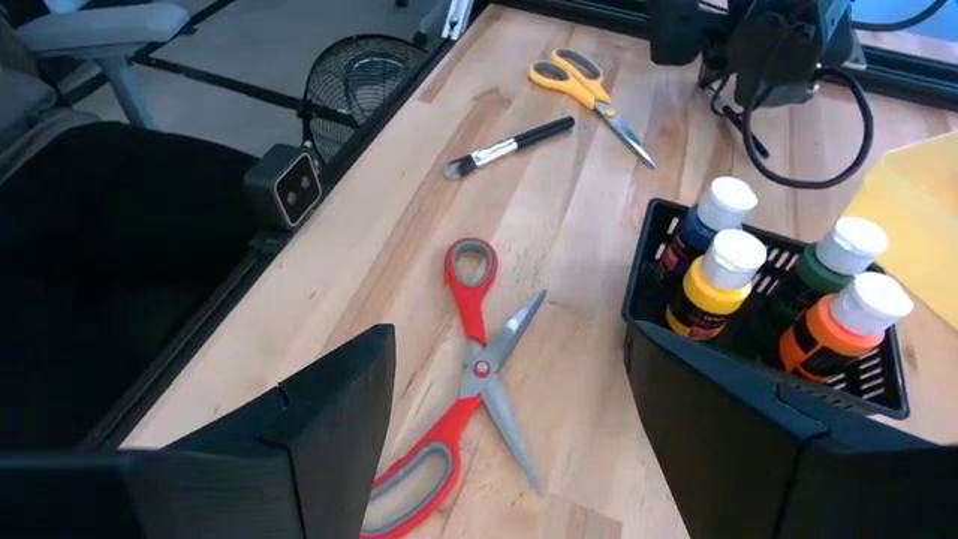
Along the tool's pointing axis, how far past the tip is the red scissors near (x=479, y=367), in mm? About 169 mm.
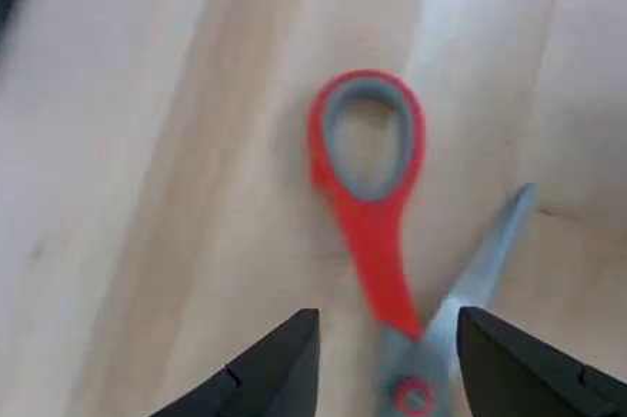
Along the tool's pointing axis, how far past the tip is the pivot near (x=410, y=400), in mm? About 19 mm.
